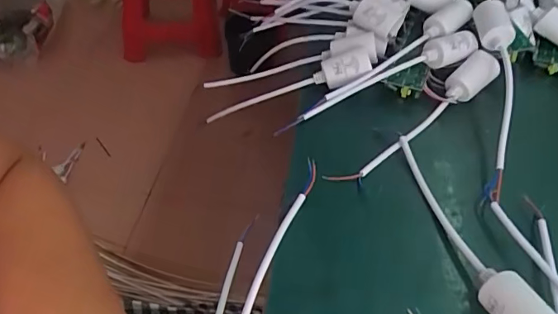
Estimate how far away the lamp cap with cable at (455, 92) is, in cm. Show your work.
Endpoints: (342, 181), (495, 57)
Real span ~ 17.2 cm
Span in the image = sqrt((495 - 342)**2 + (181 - 57)**2) = 197 px
Focal length ~ 460 px
Distance = focal length * real span / span in the image = 460 * 17.2 / 197 = 40.2 cm
